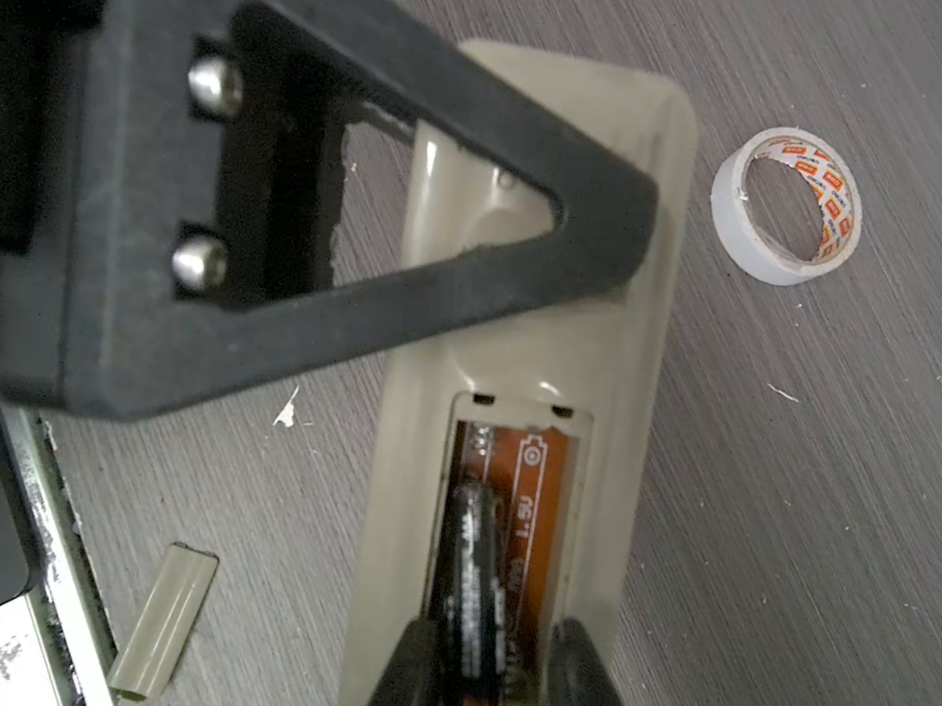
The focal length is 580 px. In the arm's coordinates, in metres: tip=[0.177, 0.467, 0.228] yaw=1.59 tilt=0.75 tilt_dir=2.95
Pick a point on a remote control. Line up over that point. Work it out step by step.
Remote control: at (622, 348)
Going straight down, the gripper lands at: (411, 536)
Error right in the picture ≈ 0.020 m
Error up in the picture ≈ 0.044 m
Picture right, in the arm's axes = (cos(yaw), sin(yaw)) = (cos(1.59), sin(1.59)) = (-0.019, 1.000)
Picture up, in the arm's axes = (-sin(yaw), cos(yaw)) = (-1.000, -0.019)
Move = error right * picture right + error up * picture up = 0.020 * (-0.019, 1.000) + 0.044 * (-1.000, -0.019) = (-0.044, 0.019) m
Target = tip + move = (0.177, 0.467) + (-0.044, 0.019) = (0.133, 0.486) m
Length of the move = sqrt((-0.044)^2 + 0.019^2) = 0.048 m
Lined up to begin with (within 0.02 m)? 0.048 >= 0.02, so no
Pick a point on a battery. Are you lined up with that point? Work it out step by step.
Battery: at (469, 601)
Going straight down, the gripper lands at: (411, 536)
Error right in the picture ≈ -0.005 m (measured parallel to the ground, though from here the point appears right of the landing spot)
Error up in the picture ≈ 0.007 m (measured parallel to the ground, though from here the point appears below the landing spot)
Picture right, in the arm's axes = (cos(yaw), sin(yaw)) = (cos(1.59), sin(1.59)) = (-0.019, 1.000)
Picture up, in the arm's axes = (-sin(yaw), cos(yaw)) = (-1.000, -0.019)
Move = error right * picture right + error up * picture up = -0.005 * (-0.019, 1.000) + 0.007 * (-1.000, -0.019) = (-0.007, -0.005) m
Target = tip + move = (0.177, 0.467) + (-0.007, -0.005) = (0.170, 0.462) m
Length of the move = sqrt((-0.007)^2 + (-0.005)^2) = 0.009 m
Lined up (within 0.02 m)? 0.009 < 0.02, so yes
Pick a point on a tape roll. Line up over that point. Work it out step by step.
Tape roll: at (728, 214)
Going straight down, the gripper lands at: (411, 536)
Error right in the picture ≈ 0.189 m
Error up in the picture ≈ 0.174 m
Picture right, in the arm's axes = (cos(yaw), sin(yaw)) = (cos(1.59), sin(1.59)) = (-0.019, 1.000)
Picture up, in the arm's axes = (-sin(yaw), cos(yaw)) = (-1.000, -0.019)
Move = error right * picture right + error up * picture up = 0.189 * (-0.019, 1.000) + 0.174 * (-1.000, -0.019) = (-0.178, 0.186) m
Target = tip + move = (0.177, 0.467) + (-0.178, 0.186) = (-0.001, 0.653) m
Length of the move = sqrt((-0.178)^2 + 0.186^2) = 0.257 m
Lined up to begin with (within 0.02 m)? 0.257 >= 0.02, so no
